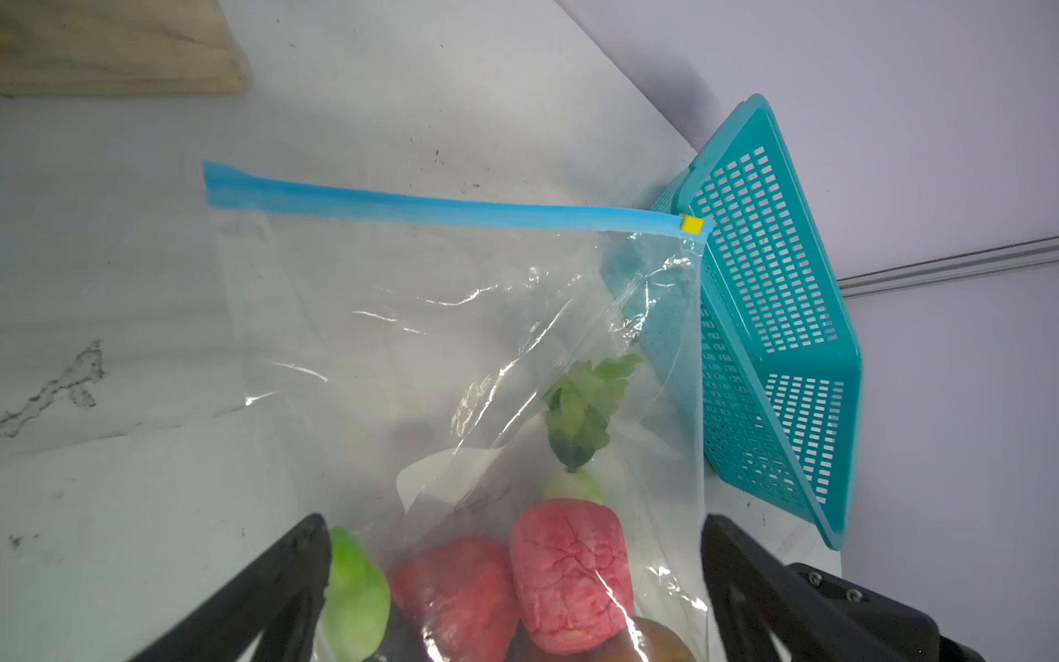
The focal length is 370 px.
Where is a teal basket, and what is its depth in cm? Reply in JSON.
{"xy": [781, 352], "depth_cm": 50.6}
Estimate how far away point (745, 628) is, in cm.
8.1
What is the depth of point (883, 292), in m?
0.720
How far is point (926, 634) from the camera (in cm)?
16.3
